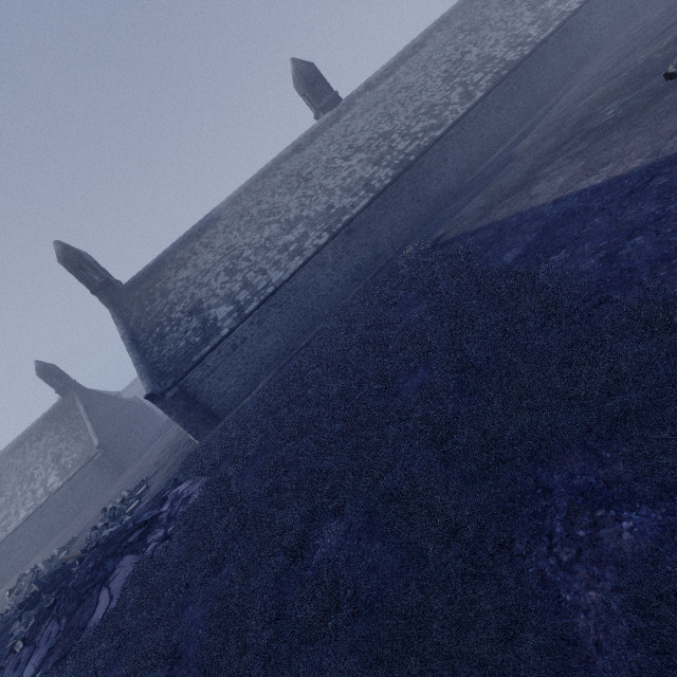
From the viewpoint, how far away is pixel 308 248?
17.4 m

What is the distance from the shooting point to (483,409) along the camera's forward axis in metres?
4.04

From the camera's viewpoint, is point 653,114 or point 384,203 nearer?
point 653,114

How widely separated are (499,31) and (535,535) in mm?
29765

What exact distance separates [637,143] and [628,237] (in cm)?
410

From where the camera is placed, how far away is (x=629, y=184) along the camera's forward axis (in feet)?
20.2

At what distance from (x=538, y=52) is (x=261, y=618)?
28871 mm

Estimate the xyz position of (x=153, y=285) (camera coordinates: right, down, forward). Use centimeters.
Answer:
(-1082, -313, 1984)

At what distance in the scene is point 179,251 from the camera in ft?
68.3

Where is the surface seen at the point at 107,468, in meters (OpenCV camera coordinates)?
(-20.19, 11.32, 29.56)

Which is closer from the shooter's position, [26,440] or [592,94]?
[592,94]

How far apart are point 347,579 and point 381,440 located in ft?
5.86

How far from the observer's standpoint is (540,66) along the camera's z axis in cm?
2016

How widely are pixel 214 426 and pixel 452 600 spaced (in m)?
15.4

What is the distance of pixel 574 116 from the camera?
1293 cm

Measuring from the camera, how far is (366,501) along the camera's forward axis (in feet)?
13.9

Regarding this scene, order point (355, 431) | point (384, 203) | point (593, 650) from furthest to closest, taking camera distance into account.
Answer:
point (384, 203), point (355, 431), point (593, 650)

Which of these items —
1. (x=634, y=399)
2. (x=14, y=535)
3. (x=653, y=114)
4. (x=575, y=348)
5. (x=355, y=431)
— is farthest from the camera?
(x=14, y=535)

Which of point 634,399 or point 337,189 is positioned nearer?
point 634,399

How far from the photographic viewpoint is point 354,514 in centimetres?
445

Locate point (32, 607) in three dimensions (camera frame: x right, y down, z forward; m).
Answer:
(-11.75, 10.33, 12.98)

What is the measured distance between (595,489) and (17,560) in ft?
140

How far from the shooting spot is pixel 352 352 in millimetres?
9062
